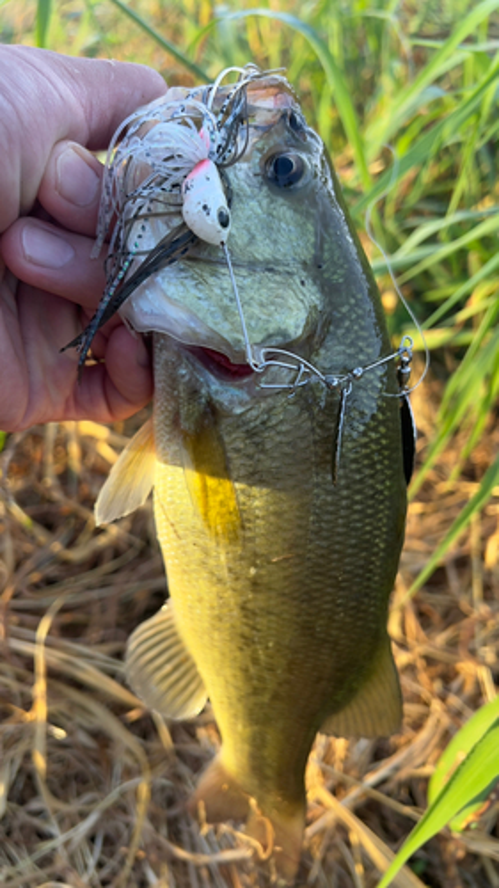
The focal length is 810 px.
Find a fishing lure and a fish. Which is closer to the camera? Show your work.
Fishing lure: at (201, 212), depth ~ 24.5 cm
Fish: at (258, 443), depth ~ 28.5 cm
Compare the depths: 24.5 < 28.5
Answer: fishing lure
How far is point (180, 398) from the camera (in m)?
0.293
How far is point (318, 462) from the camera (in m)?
0.288
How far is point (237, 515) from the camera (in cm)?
29.5
